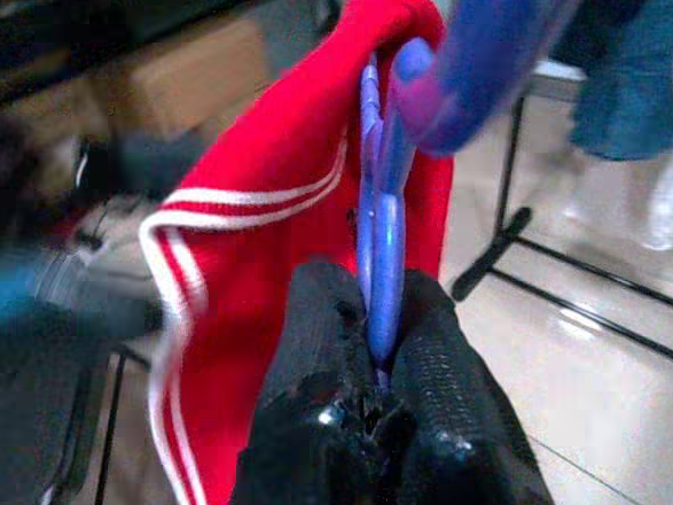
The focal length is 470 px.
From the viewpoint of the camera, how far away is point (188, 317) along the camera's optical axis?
105 mm

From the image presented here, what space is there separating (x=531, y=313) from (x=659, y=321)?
0.825 feet

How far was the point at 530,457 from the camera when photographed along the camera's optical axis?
0.198 ft

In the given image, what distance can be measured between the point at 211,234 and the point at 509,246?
1165mm

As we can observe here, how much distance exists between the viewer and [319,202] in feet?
0.416

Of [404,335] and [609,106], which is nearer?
[404,335]

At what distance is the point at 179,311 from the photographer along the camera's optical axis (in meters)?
0.102

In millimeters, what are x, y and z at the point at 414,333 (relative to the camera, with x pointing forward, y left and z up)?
(70, -12, -12)

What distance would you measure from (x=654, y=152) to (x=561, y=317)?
44.4 cm

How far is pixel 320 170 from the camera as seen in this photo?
11.8 cm

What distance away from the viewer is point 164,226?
97 mm

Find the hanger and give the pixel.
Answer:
(381,216)

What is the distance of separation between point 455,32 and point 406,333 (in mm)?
43

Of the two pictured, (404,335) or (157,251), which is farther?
(157,251)

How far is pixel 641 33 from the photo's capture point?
1.987ft

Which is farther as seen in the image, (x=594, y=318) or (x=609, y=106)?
(x=594, y=318)

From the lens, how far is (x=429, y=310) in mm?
75

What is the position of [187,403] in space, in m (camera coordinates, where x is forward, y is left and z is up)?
(0.118, 0.038, -0.039)
